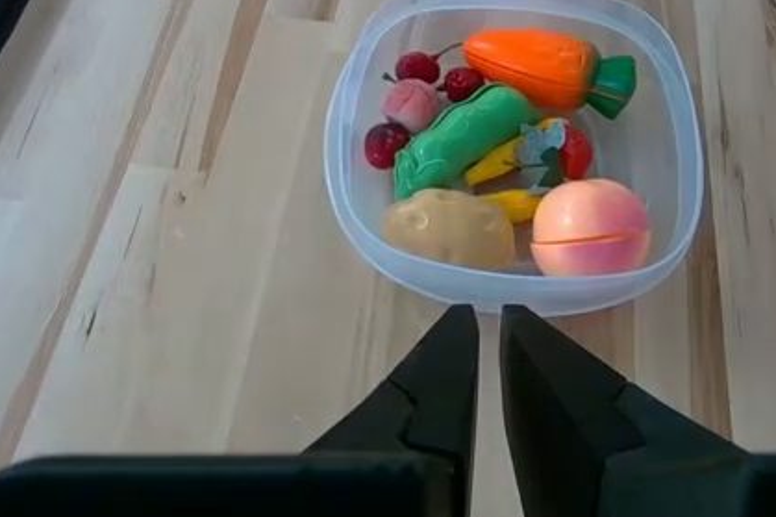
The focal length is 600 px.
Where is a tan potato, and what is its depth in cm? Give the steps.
Position in the image: (449, 226)
Edge pixels: (386, 213), (514, 239)
Size in pixels = √((514 − 386)² + (239 − 213)²) = 131 px
Actual size ≈ 6.2 cm
Depth = focal length × actual size / size in pixels = 600 × 6.2 / 131 = 28.4 cm
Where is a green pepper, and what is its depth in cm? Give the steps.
Position in the image: (467, 136)
Edge pixels: (393, 194), (521, 93)
Size in pixels = √((521 − 393)² + (194 − 93)²) = 163 px
Actual size ≈ 8.3 cm
Depth = focal length × actual size / size in pixels = 600 × 8.3 / 163 = 30.6 cm
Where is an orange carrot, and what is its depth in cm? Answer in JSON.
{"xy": [536, 67], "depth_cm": 30.5}
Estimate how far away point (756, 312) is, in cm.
29.8
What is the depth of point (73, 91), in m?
0.335
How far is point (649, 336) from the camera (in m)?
0.290
